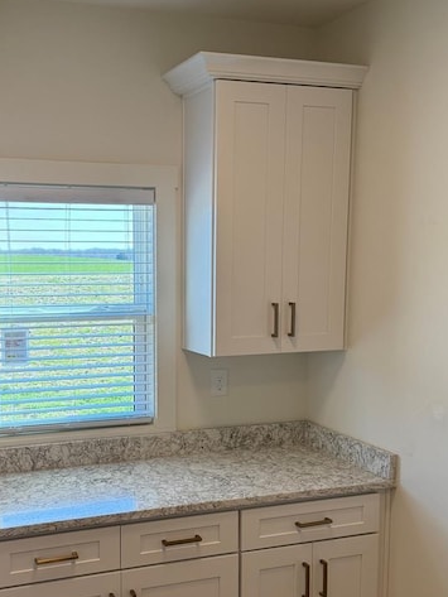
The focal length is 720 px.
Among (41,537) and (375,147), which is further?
(375,147)

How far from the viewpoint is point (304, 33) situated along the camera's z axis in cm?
333

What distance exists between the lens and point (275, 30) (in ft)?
10.7

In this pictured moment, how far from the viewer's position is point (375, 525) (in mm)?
2823

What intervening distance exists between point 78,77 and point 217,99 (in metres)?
0.58

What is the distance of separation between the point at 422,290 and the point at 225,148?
35.8 inches

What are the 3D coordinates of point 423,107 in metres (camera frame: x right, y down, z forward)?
(0.71, -0.68, 2.70)

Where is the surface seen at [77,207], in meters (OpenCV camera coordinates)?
(-0.60, -0.37, 2.90)

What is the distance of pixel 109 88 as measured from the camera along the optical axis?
2.95m

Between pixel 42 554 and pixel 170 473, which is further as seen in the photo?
pixel 170 473

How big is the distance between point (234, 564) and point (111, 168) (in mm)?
1623

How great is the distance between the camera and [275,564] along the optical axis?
8.68 feet

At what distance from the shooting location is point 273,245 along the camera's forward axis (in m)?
2.91

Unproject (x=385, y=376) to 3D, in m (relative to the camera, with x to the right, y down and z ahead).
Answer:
(0.63, 0.31, 2.87)

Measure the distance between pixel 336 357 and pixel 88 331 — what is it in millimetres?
1089

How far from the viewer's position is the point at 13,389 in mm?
2807

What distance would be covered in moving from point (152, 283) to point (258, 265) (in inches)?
18.8

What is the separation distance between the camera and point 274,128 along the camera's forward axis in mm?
2878

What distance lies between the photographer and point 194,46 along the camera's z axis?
3.10 metres

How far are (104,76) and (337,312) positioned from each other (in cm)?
136

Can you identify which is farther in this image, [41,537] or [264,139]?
[264,139]
